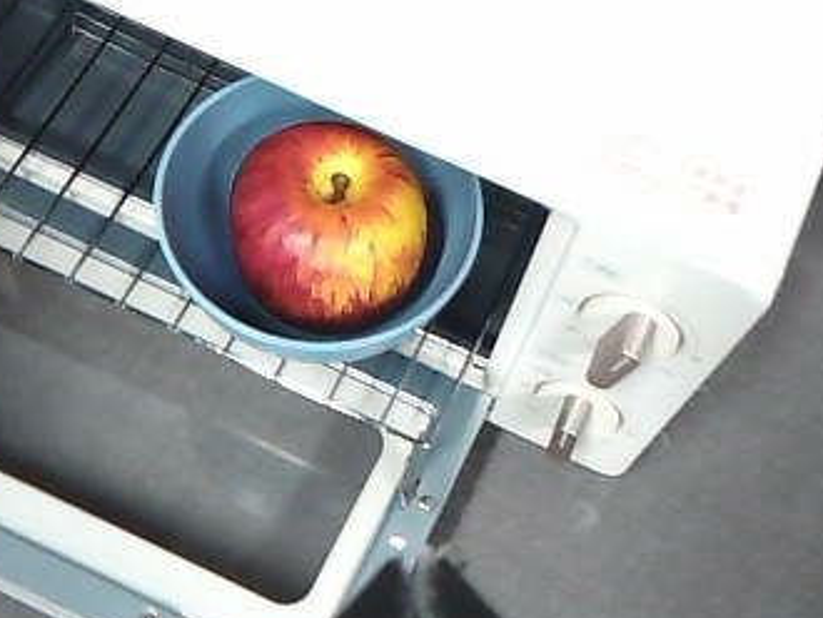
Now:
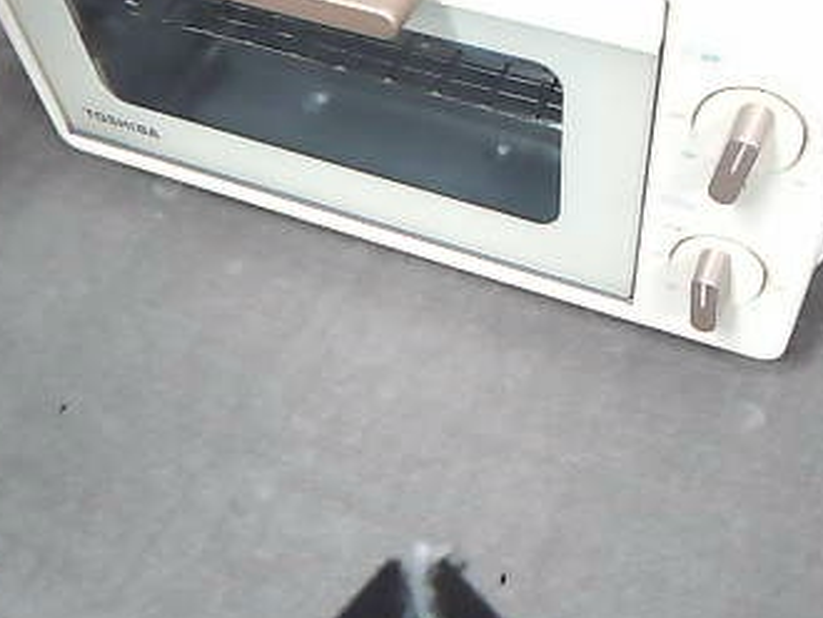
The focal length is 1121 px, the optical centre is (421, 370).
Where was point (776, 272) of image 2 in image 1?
[631, 422]
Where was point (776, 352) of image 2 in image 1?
[618, 472]
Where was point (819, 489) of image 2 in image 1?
[638, 593]
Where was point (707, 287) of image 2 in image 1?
[569, 435]
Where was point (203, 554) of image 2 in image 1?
out of view
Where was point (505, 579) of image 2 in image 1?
out of view
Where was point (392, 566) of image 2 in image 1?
on the gripper
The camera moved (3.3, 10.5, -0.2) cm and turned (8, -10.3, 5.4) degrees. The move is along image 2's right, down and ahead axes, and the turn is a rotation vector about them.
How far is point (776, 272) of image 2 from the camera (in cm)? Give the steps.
Match in image 1: (631, 422)
Lens distortion: small
Corrected for the turn = (631, 422) rotated by (-8, 10.3, -5.4) degrees = (867, 557)
Disparity in y = 557 − 272 = 285 px
Pixels from centre = 557 − 370 = 187 px
Depth = (focal length × move down − pixels from centre × move ahead) ÷ disparity = (1121 × 10.5 − 187 × (-0.2)) ÷ 285 = (11770.5 − (-37.4)) ÷ 285 = 11807.9 ÷ 285 = 41.4 cm
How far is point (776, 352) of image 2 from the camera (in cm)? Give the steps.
Match in image 1: (618, 472)
Lens distortion: small
Corrected for the turn = (618, 472) rotated by (-8, 10.3, -5.4) degrees = (859, 612)
Disparity in y = 612 − 352 = 260 px
Pixels from centre = 612 − 370 = 242 px
Depth = (focal length × move down − pixels from centre × move ahead) ÷ disparity = (1121 × 10.5 − 242 × (-0.2)) ÷ 260 = (11770.5 − (-48.4)) ÷ 260 = 11818.9 ÷ 260 = 45.5 cm
